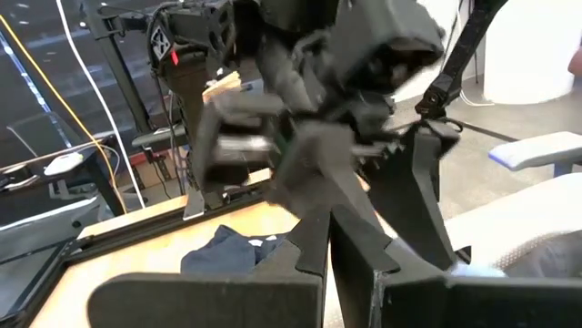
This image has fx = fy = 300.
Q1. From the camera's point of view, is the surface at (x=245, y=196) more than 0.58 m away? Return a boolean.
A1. True

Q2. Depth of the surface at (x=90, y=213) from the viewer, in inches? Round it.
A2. Depth: 110 in.

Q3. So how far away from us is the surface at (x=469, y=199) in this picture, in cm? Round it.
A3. It's roughly 186 cm from the lens.

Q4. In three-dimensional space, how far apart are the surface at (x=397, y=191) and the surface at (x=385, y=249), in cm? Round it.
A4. Best guess: 12 cm.

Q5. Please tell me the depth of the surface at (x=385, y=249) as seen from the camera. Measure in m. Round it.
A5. 0.07 m or so.

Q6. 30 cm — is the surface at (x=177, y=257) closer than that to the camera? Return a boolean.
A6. False

